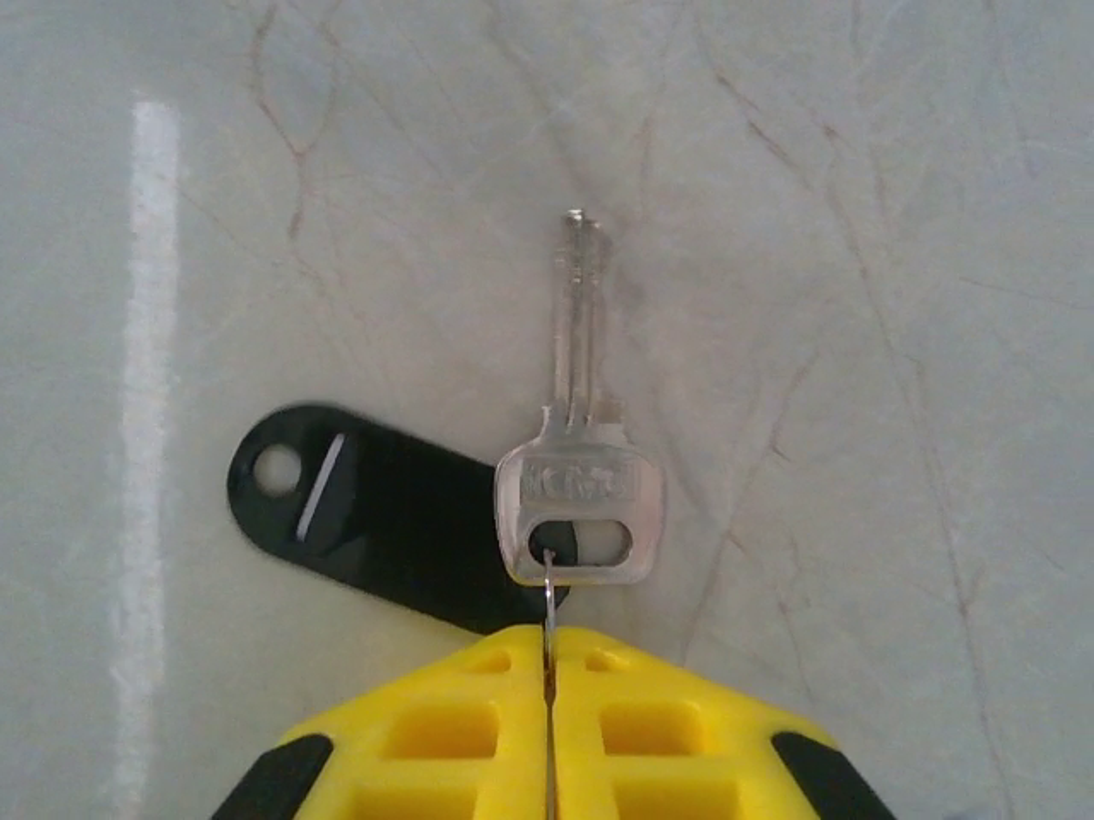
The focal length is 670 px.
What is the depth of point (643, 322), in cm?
9.8
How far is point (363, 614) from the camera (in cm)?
9.3
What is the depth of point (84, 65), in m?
0.091
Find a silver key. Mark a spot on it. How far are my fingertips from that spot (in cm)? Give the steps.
Where the fingertips would meet: at (549, 665), depth ~ 9.3 cm
Silver key: at (578, 474), depth ~ 9.6 cm
Ahead = object depth - fingertip depth = 9.6 - 9.3 = 0.3 cm
Right of the fingertips ~ 0.4 cm
Down from the fingertips ~ -2.6 cm
Distance = sqrt(ahead**2 + right**2 + down**2) = sqrt(0.3**2 + 0.4**2 + (-2.6)**2) = 2.6 cm
